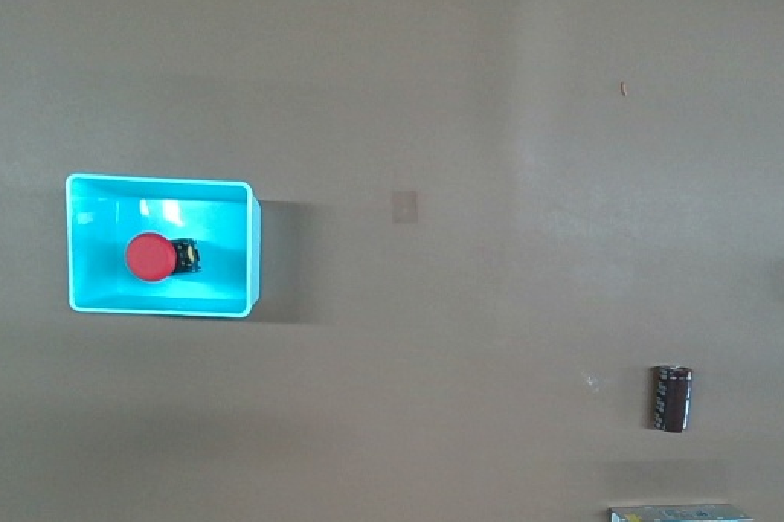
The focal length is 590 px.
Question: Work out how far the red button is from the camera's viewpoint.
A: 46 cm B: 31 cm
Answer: A

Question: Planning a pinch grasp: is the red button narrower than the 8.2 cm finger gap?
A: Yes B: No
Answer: A

